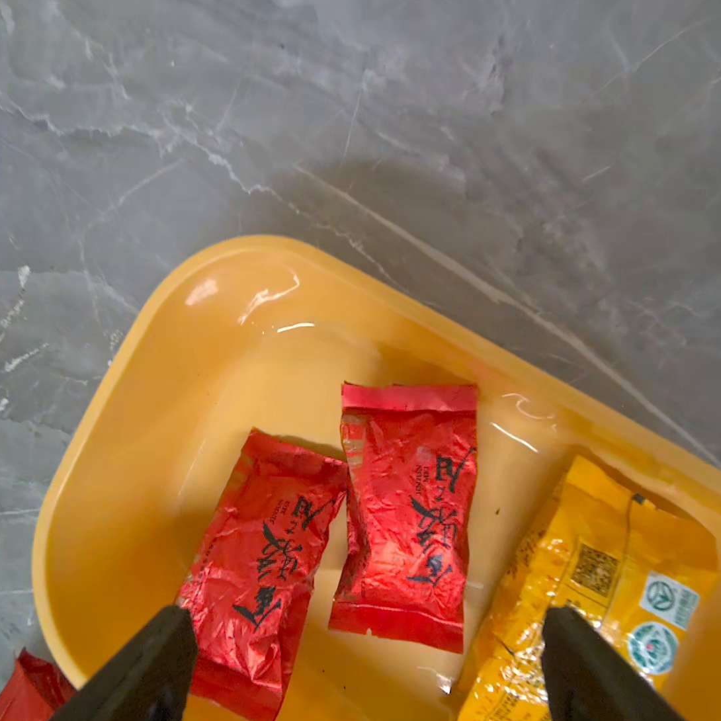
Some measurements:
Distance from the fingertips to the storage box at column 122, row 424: 12.5cm.
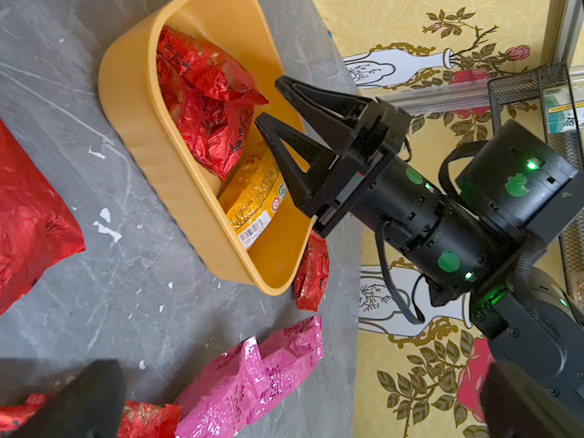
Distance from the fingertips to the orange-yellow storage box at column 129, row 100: 19.9cm.
